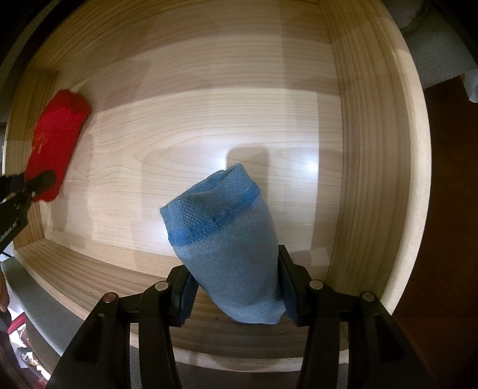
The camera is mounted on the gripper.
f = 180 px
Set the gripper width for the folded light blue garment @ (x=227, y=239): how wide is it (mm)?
50 millimeters.

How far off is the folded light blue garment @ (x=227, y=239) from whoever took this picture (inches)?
3.2 inches.

